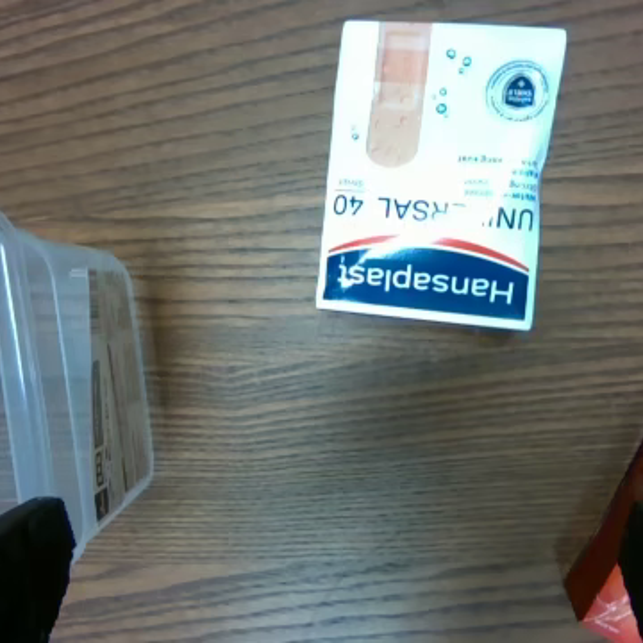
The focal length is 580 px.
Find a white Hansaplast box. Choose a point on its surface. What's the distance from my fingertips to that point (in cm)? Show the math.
Where the fingertips would meet: at (336, 531), depth ≈ 9.5 cm
White Hansaplast box: at (443, 86), depth ≈ 20.6 cm
Forward = object depth - fingertip depth = 20.6 - 9.5 = 11.1 cm
Right of the fingertips ≈ 3.8 cm
Down from the fingertips ≈ -11.8 cm
Total distance = √(forward² + right² + down²) = √(11.1² + 3.8² + (-11.8)²) = 16.6 cm
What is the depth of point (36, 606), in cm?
8.7
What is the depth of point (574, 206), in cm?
23.8
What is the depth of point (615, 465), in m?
0.243
